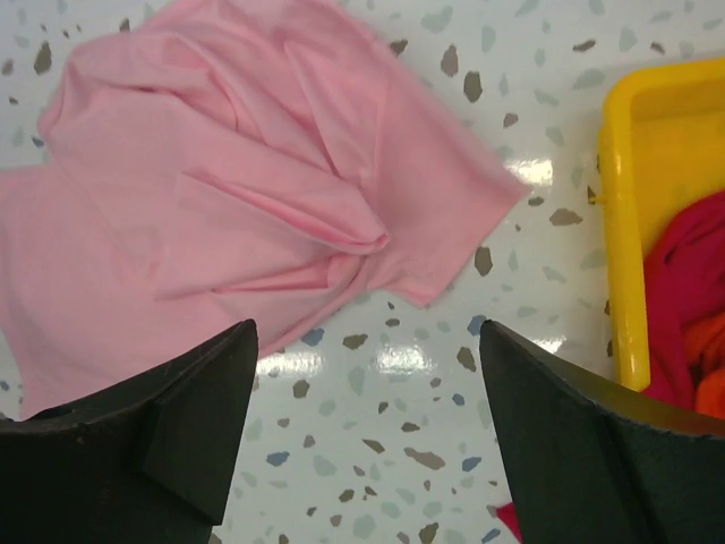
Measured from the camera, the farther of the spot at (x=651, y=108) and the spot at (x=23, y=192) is the spot at (x=23, y=192).
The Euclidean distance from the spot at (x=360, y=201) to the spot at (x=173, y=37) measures 17.4 centimetres.
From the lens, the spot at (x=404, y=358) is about 32.7 centimetres away.
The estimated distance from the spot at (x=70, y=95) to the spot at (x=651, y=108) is 39.8 centimetres.
